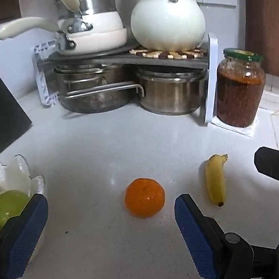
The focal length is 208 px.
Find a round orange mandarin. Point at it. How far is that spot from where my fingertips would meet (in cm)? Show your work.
Where the fingertips would meet: at (110, 196), depth: about 13.1 cm
Round orange mandarin: at (144, 197), depth: about 21.4 cm
Forward = object depth - fingertip depth = 21.4 - 13.1 = 8.3 cm
Right of the fingertips: about 3.6 cm
Down from the fingertips: about 2.3 cm
Straight-line distance = sqrt(forward^2 + right^2 + down^2) = sqrt(8.3^2 + 3.6^2 + 2.3^2) = 9.3 cm
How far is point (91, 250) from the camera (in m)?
0.20
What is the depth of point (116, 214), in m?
0.24
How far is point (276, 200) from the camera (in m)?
0.21
